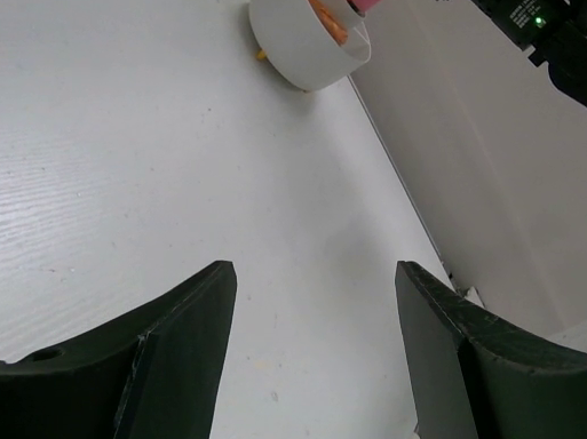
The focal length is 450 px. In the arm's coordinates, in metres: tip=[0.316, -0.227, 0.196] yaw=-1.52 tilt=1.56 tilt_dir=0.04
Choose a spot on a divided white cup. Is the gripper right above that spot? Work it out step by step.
Divided white cup: at (285, 33)
Going straight down, the gripper lands at: (63, 384)
Gap right in the picture: about 0.078 m
Gap up in the picture: about 0.397 m
Picture right, in the arm's axes = (cos(yaw), sin(yaw)) = (cos(-1.52), sin(-1.52)) = (0.051, -0.999)
Picture up, in the arm's axes = (-sin(yaw), cos(yaw)) = (0.999, 0.051)
Move = gap right * picture right + gap up * picture up = 0.078 * (0.051, -0.999) + 0.397 * (0.999, 0.051) = (0.401, -0.058) m
Target = tip + move = (0.316, -0.227) + (0.401, -0.058) = (0.717, -0.285) m
Distance to move = sqrt(0.401^2 + (-0.058)^2) = 0.405 m
Lined up (within 0.02 m)? 0.405 >= 0.02, so no
